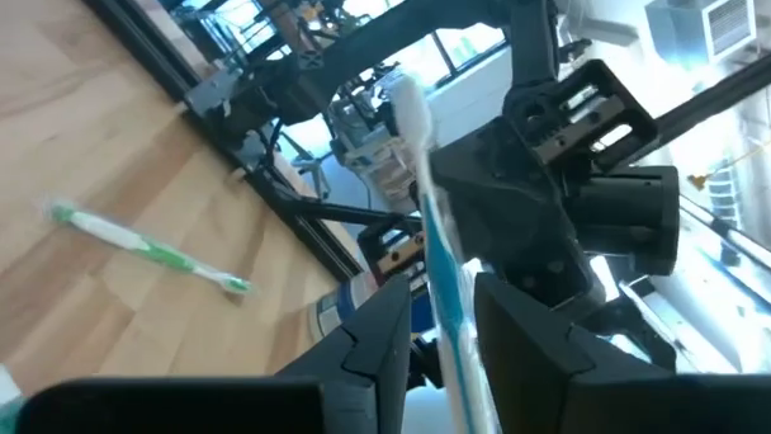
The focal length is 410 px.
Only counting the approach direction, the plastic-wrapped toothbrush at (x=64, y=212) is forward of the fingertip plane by 18.2 centimetres.
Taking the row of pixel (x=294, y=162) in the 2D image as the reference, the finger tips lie below it.
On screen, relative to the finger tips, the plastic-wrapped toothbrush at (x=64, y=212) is higher.
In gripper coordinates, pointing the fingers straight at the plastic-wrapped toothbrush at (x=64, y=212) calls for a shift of 26.4 centimetres left and 4.9 centimetres down.
